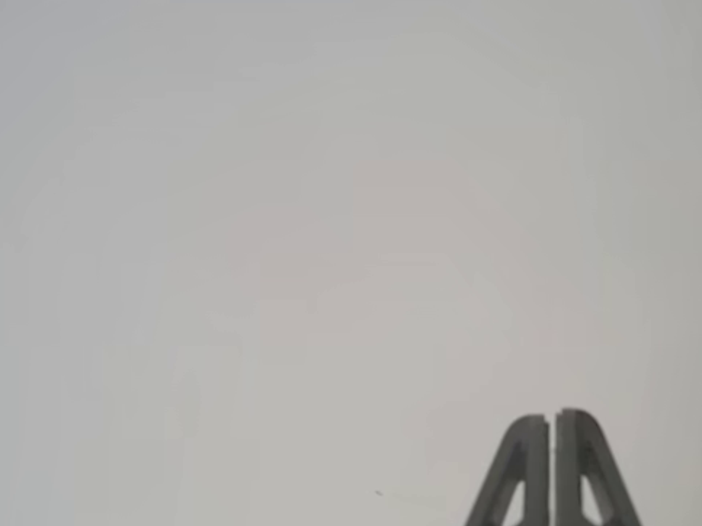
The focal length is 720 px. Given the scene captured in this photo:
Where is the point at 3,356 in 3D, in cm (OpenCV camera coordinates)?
(-29.5, 8.4, 70.4)

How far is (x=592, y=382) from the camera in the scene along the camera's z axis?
0.64 meters

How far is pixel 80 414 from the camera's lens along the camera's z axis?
0.72 meters

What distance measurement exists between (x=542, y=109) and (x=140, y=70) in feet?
0.97

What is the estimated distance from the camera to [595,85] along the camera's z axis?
1.749ft

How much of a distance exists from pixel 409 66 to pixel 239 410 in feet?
1.11

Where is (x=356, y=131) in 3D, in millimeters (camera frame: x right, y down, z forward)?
(6, -101, 571)

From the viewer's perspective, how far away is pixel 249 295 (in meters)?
0.64

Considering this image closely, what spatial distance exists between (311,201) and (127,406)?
0.900 ft

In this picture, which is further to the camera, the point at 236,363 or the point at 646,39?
the point at 236,363

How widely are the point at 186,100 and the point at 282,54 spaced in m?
0.08

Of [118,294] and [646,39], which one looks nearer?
[646,39]

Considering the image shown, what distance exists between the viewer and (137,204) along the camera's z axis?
626 millimetres

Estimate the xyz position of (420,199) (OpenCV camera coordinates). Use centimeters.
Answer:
(5.6, -5.1, 58.1)

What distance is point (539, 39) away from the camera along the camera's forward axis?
0.53 m

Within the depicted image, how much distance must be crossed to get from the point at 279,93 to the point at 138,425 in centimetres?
34.3

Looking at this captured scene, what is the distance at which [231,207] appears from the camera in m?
0.61

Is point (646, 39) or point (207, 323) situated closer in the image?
point (646, 39)

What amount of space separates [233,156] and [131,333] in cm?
19.1

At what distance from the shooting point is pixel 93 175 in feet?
2.03

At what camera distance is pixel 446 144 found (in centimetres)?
56.3
